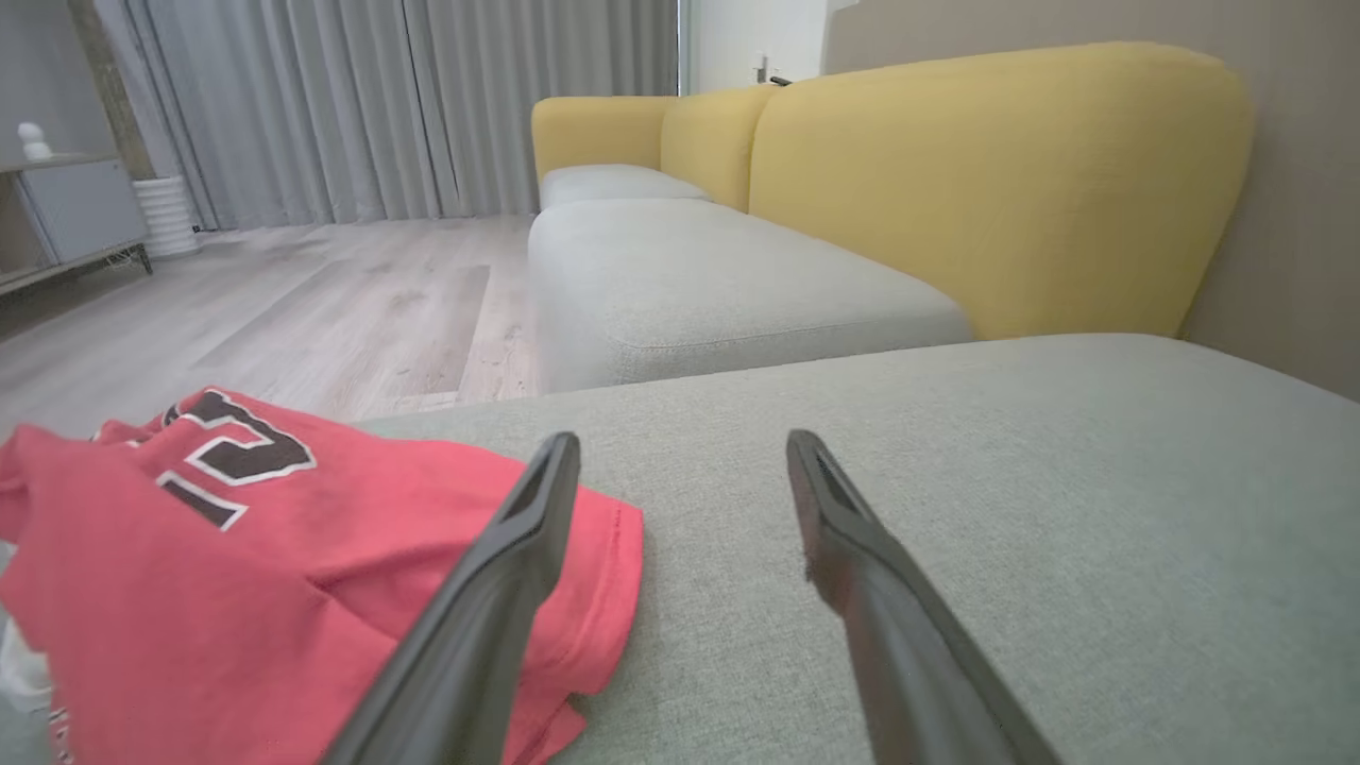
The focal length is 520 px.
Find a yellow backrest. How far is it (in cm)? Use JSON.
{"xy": [1026, 173], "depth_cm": 69.5}
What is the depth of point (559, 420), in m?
0.380
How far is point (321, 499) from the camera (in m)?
0.183
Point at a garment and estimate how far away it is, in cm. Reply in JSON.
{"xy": [242, 538], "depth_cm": 15.9}
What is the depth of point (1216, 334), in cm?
74.9
